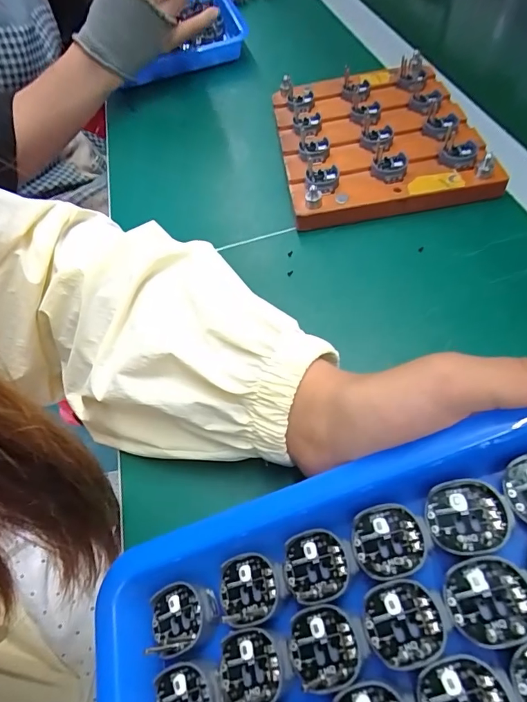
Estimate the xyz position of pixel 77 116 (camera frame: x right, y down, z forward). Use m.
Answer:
(-0.204, -0.258, 0.464)

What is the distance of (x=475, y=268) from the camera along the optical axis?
0.278 meters

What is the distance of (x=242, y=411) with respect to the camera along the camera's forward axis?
19.5cm

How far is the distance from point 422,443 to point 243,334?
0.089 metres

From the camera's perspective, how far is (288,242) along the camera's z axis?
315mm

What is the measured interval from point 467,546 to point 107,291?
0.207 m

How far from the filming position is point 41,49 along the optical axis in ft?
1.652

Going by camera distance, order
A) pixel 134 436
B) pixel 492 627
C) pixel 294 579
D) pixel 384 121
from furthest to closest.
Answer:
pixel 384 121
pixel 134 436
pixel 294 579
pixel 492 627

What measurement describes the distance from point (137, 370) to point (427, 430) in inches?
5.18

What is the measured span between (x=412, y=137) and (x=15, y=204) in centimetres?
29.4

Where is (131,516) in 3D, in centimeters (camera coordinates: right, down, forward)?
(-7.2, 8.9, 22.8)

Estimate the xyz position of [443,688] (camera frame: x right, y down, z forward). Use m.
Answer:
(0.058, 0.108, 0.135)

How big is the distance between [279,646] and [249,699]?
0.020 metres

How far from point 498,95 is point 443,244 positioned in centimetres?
107.4

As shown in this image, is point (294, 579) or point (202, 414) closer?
point (294, 579)

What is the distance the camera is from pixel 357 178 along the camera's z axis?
0.324m

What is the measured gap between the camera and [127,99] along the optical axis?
0.481 metres

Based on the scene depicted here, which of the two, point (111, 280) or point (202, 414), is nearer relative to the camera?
point (202, 414)

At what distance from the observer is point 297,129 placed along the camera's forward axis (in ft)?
1.194

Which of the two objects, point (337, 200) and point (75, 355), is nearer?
point (75, 355)

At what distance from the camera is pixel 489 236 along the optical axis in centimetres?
28.7

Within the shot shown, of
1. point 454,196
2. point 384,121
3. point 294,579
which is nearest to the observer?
point 294,579

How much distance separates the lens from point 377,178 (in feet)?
1.030
